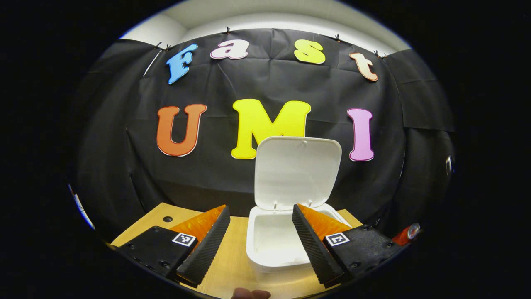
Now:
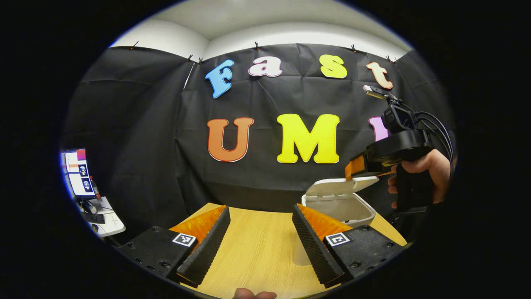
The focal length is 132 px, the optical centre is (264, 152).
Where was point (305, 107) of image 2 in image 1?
[269, 92]
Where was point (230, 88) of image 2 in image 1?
[187, 73]
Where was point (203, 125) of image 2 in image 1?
[154, 114]
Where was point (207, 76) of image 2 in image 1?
[168, 62]
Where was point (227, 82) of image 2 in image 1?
[185, 67]
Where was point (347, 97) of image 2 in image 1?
[323, 84]
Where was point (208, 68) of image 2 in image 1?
[172, 54]
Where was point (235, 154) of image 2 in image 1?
[183, 147]
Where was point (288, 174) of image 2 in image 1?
[244, 172]
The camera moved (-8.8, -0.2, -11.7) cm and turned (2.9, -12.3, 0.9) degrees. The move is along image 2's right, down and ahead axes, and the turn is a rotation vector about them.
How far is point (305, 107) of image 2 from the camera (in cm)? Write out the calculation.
Match in image 1: (269, 92)
Lens distortion: too large to triangulate
Estimated depth ≈ 64.5 cm
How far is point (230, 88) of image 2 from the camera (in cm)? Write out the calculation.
Match in image 1: (187, 73)
Lens distortion: too large to triangulate
Estimated depth ≈ 69.9 cm
